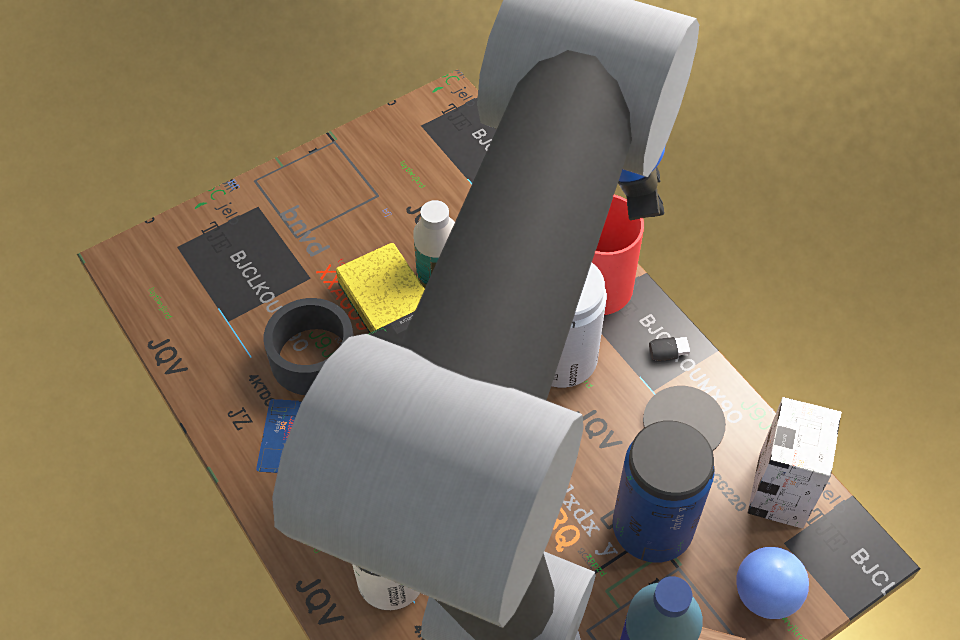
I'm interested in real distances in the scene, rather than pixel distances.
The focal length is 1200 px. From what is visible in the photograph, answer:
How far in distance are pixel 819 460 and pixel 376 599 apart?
1.422 ft

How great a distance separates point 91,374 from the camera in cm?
237.6

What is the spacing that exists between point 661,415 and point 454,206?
363 mm

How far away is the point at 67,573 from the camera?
214.7 cm

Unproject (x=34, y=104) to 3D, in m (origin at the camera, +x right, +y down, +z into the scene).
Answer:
(-1.033, -0.500, 2.779)

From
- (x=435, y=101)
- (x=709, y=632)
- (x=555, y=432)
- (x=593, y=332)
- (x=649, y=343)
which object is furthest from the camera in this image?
(x=435, y=101)

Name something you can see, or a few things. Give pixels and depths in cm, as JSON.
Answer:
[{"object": "ball", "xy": [772, 583], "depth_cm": 110.2}]

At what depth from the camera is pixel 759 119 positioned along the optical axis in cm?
273.6

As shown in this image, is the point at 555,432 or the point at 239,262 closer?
the point at 555,432

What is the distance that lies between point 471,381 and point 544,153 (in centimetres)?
17.2

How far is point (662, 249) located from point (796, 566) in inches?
58.02

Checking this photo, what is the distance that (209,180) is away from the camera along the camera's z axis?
264.9 centimetres

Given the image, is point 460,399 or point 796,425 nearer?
point 460,399

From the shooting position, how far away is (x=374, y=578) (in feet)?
3.562

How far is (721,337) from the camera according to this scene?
2412 mm

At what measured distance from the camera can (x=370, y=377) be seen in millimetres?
543

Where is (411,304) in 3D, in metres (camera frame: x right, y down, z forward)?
(-0.075, -0.017, 1.316)

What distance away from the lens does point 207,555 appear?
7.098 ft
